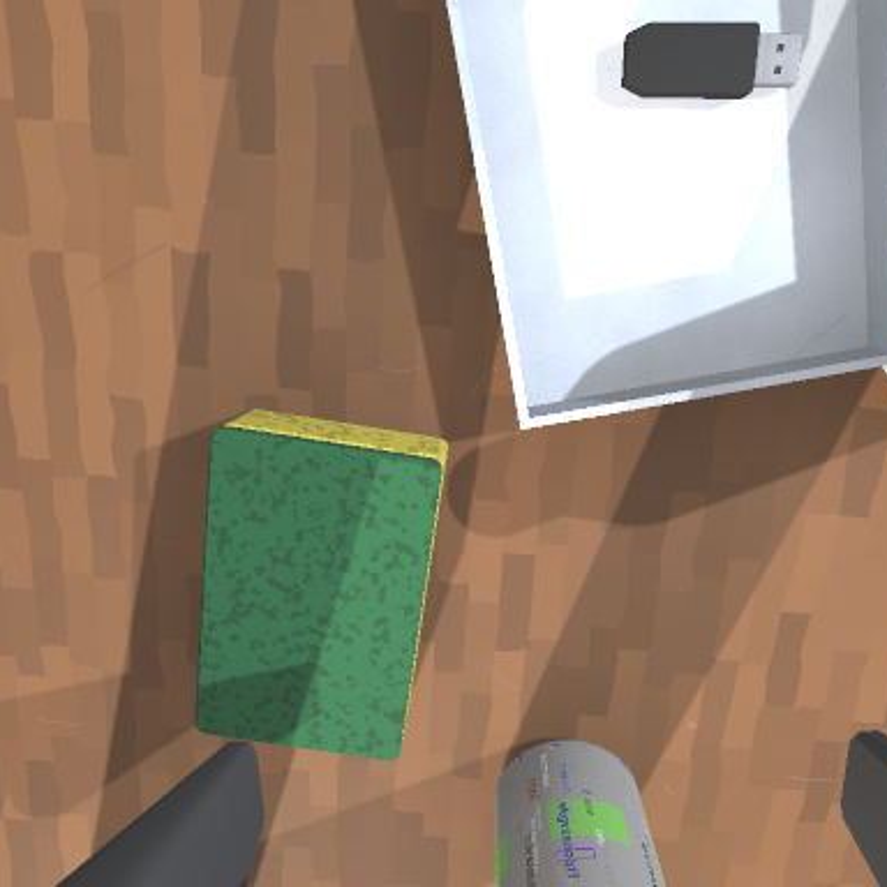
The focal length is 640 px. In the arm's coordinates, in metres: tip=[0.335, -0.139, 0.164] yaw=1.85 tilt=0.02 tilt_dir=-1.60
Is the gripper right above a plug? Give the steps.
Plug: at (707, 61)
Spot straight below the gripper: (519, 513)
Error right in the image ≈ 0.051 m
Error up in the image ≈ 0.131 m
Image right, in the arm's axes = (cos(yaw), sin(yaw)) = (cos(1.85), sin(1.85)) = (-0.276, 0.961)
Image up, in the arm's axes = (-sin(yaw), cos(yaw)) = (-0.961, -0.276)
Move = error right × image right + error up × image up = 0.051 × (-0.276, 0.961) + 0.131 × (-0.961, -0.276) = (-0.140, 0.013) m
Goal = tip + move = (0.335, -0.139) + (-0.140, 0.013) = (0.195, -0.126) m
Length of the move = √((-0.140)² + 0.013²) = 0.141 m
Lined up (within 0.02 m)? 0.141 ≥ 0.02, so no
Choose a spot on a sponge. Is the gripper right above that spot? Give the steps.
Sponge: at (315, 580)
Spot straight below the gripper: (519, 513)
Error right in the image ≈ -0.062 m
Error up in the image ≈ -0.008 m
Image right, in the arm's axes = (cos(yaw), sin(yaw)) = (cos(1.85), sin(1.85)) = (-0.276, 0.961)
Image up, in the arm's axes = (-sin(yaw), cos(yaw)) = (-0.961, -0.276)
Move = error right × image right + error up × image up = -0.062 × (-0.276, 0.961) + (-0.008) × (-0.961, -0.276) = (0.025, -0.057) m
Goal = tip + move = (0.335, -0.139) + (0.025, -0.057) = (0.360, -0.196) m
Length of the move = √(0.025² + (-0.057)²) = 0.062 m
Lined up (within 0.02 m)? 0.062 ≥ 0.02, so no
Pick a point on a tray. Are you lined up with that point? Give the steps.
Tray: at (687, 204)
Spot straight below the gripper: (519, 513)
Error right in the image ≈ 0.049 m
Error up in the image ≈ 0.096 m
Image right, in the arm's axes = (cos(yaw), sin(yaw)) = (cos(1.85), sin(1.85)) = (-0.276, 0.961)
Image up, in the arm's axes = (-sin(yaw), cos(yaw)) = (-0.961, -0.276)
Move = error right × image right + error up × image up = 0.049 × (-0.276, 0.961) + 0.096 × (-0.961, -0.276) = (-0.106, 0.021) m
Goal = tip + move = (0.335, -0.139) + (-0.106, 0.021) = (0.229, -0.118) m
Length of the move = √((-0.106)² + 0.021²) = 0.108 m
Lined up (within 0.02 m)? 0.108 ≥ 0.02, so no
